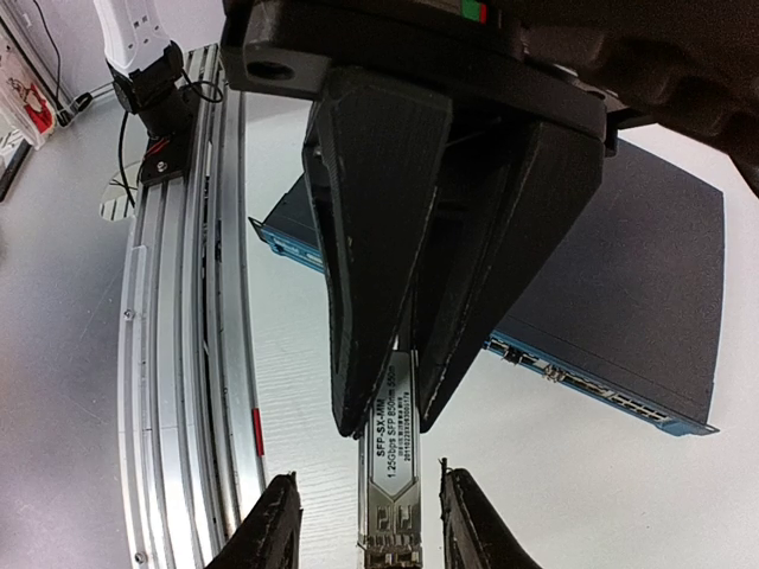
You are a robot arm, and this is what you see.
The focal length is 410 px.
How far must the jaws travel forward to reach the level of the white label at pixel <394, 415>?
0.9 cm.
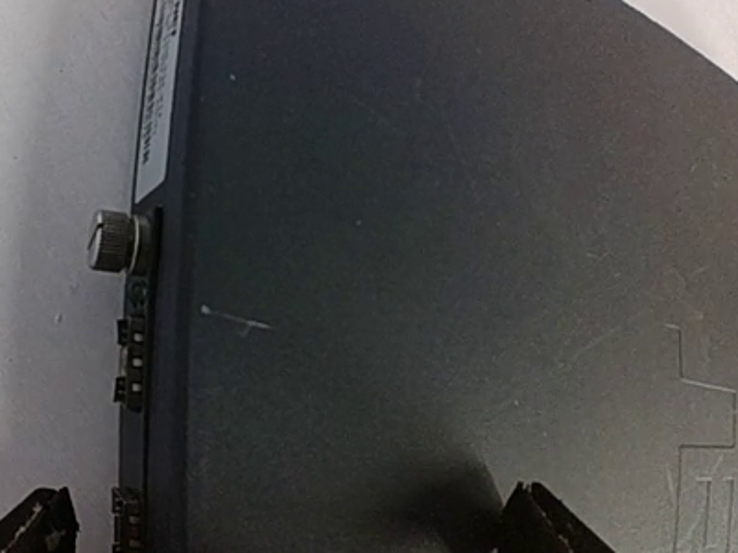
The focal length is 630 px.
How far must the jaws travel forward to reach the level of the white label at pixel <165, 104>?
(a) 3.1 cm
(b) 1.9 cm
a
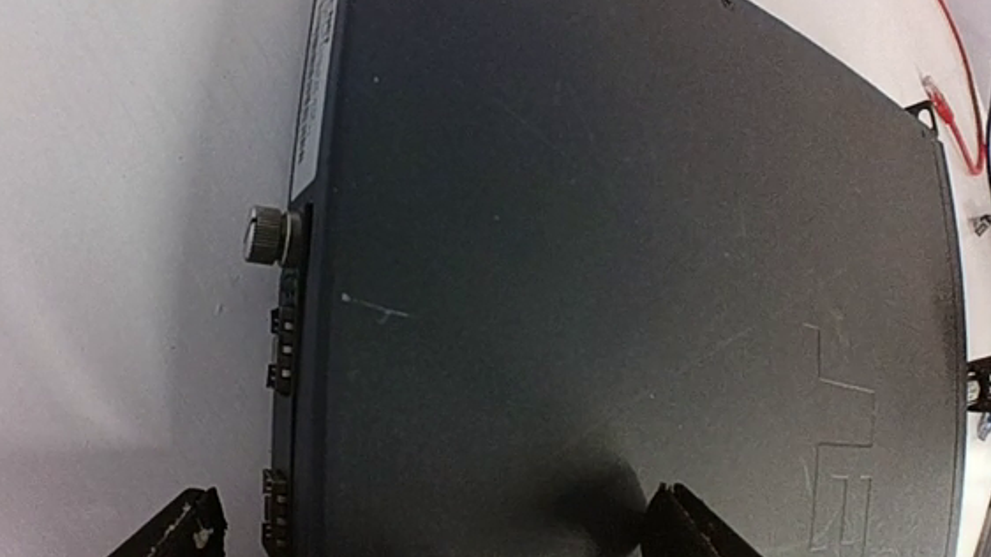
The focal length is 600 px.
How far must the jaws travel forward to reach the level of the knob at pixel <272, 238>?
2.4 cm.
